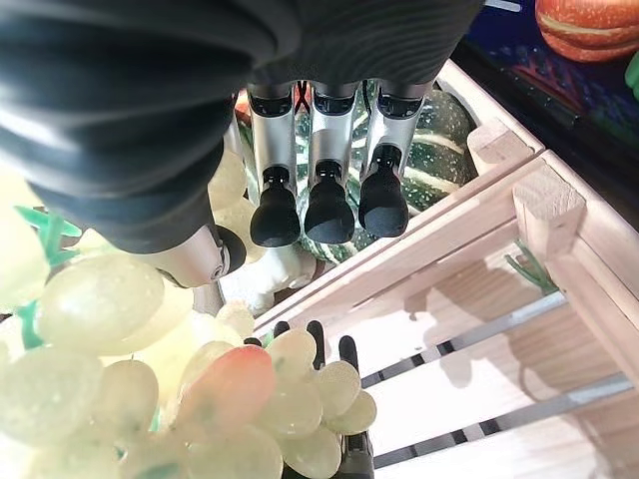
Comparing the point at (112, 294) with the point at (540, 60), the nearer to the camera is the point at (112, 294).
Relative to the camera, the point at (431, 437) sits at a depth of 30.3 centimetres.
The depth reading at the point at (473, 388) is 29.5 centimetres.
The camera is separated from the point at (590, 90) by 29.7 centimetres.
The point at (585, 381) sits 25.6 centimetres from the camera.
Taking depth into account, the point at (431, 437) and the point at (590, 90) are 36.3 centimetres apart.
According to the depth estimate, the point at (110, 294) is 7.0 centimetres from the camera.
